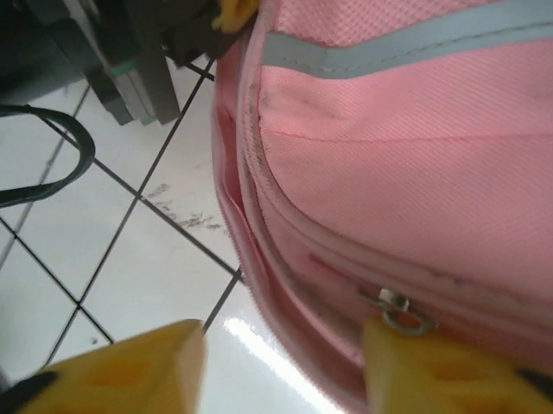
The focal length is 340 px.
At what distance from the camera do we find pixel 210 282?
222mm

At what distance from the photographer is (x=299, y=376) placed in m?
0.19

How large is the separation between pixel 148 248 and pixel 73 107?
0.477 ft

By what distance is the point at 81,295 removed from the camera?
0.26 m

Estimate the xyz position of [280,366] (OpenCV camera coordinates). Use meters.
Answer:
(0.002, 0.092, 0.199)

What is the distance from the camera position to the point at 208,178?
0.23 metres

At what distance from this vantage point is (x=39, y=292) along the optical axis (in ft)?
0.92

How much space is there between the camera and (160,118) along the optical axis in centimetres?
12.0

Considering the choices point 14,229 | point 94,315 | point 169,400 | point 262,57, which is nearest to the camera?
point 169,400

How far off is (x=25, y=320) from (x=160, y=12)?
30.5 centimetres

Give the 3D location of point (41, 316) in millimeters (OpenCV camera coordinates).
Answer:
(-193, 87, 277)

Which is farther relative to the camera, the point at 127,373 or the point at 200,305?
the point at 200,305

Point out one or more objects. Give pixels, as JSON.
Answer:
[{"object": "backpack", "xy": [415, 172]}]

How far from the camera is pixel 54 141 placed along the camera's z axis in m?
0.29

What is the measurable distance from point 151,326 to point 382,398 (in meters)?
0.20

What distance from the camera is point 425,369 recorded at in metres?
0.07

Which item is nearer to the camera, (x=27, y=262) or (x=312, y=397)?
(x=312, y=397)
